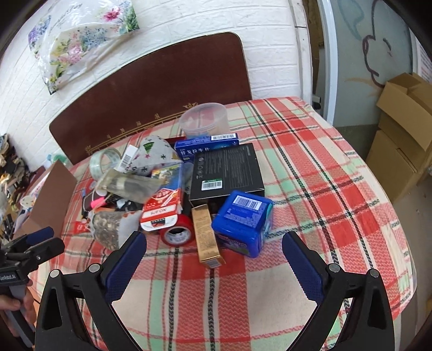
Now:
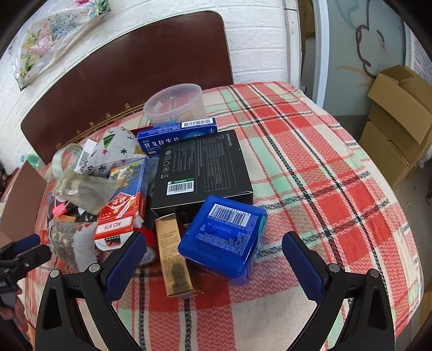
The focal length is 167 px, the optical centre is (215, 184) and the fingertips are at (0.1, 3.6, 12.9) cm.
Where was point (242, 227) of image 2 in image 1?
[255, 210]
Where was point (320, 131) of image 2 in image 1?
[323, 142]
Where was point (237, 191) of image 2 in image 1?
[253, 188]
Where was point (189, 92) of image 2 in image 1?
[216, 110]
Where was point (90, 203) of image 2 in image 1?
[136, 196]
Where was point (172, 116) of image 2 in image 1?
[203, 131]
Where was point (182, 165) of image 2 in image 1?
[213, 169]
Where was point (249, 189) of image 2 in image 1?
[262, 187]
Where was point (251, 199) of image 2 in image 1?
[263, 194]
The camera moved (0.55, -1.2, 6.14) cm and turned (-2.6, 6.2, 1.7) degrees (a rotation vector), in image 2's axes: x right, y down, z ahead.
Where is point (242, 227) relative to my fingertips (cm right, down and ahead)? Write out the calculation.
In image 1: (255, 210)
Lens distortion: small
With the camera's turn undone = (255, 210) rotated by (2.6, -6.2, -1.7) degrees = (237, 201)
Disparity in y = 201 − 227 = -26 px
Pixels from centre = 201 − 184 = 17 px
Depth = (focal length × move down − pixels from centre × move ahead) / disparity = (167 × (-1.2) − 17 × 6.14) / (-26) = (-200.4 − 104.38) / (-26) = -304.78 / (-26) = 11.7 cm
Right of the camera = (x − centre x) × depth / focal length = (242 − 215) × 11.7 / 167 = 1.9 cm
Down from the camera = (y − centre y) × depth / focal length = (227 − 184) × 11.7 / 167 = 3.0 cm
From the fingertips = (right, down, depth) − fingertips = (1.9, 3.0, 11.7) − (0.1, 3.6, 12.9) = (1.8, -0.6, -1.2) cm
Between the fingers? yes
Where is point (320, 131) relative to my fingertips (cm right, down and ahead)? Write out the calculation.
In image 1: (323, 142)
Lens distortion: too large to triangulate
Estimated depth ≈ 22.7 cm
Right of the camera ≈ 17.5 cm
Down from the camera ≈ -8.9 cm
From the fingertips = (right, down, depth) − fingertips = (17.5, -8.9, 22.7) − (0.1, 3.6, 12.9) = (17.4, -12.5, 9.8) cm
Between the fingers? no
